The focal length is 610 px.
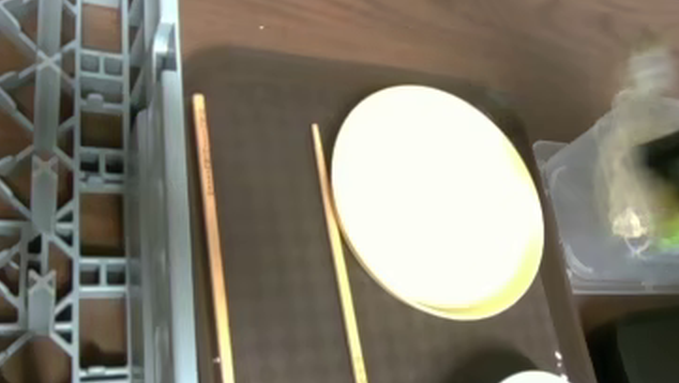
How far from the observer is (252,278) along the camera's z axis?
38.1 cm

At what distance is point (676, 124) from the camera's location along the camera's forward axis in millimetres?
513

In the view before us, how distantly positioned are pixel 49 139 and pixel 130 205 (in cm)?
5.3

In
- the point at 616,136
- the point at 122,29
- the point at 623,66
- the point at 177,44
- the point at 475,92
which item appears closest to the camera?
the point at 177,44

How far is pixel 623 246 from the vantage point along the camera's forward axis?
467mm

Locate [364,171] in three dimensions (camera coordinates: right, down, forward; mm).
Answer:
(19, -14, 451)

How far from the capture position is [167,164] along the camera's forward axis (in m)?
0.283

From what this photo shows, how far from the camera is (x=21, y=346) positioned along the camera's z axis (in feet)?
0.990

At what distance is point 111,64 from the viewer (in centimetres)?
38.7

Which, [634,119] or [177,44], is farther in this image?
[634,119]

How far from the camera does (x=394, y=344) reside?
1.330 feet

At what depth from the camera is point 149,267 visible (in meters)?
0.298

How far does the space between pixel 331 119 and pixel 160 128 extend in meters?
0.183

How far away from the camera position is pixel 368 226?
43.3 centimetres

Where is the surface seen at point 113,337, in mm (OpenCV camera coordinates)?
(-121, 78, 323)

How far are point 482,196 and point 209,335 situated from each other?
250 millimetres

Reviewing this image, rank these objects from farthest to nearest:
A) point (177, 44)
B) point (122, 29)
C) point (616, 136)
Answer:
point (616, 136), point (122, 29), point (177, 44)

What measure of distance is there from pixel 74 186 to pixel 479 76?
36.7cm

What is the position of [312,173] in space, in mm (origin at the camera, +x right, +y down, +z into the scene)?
(-19, -12, 432)

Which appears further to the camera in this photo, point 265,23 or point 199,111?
point 265,23

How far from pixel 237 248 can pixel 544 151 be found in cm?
31.3

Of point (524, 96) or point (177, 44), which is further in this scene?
point (524, 96)

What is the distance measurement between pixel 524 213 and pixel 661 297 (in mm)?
175
